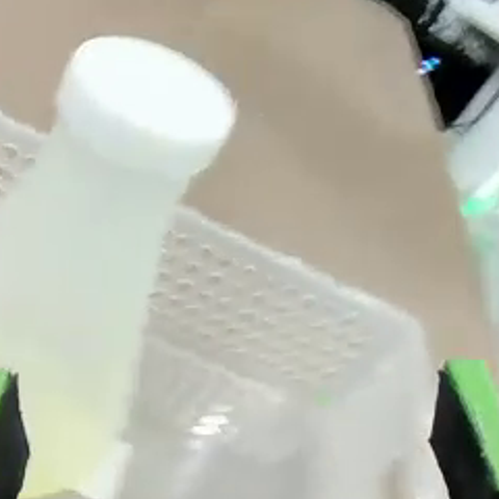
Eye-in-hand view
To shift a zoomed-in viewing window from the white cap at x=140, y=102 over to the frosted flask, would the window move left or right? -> left
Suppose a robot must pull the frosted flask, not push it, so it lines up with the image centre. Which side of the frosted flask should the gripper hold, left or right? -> right
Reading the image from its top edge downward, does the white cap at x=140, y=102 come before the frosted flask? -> yes
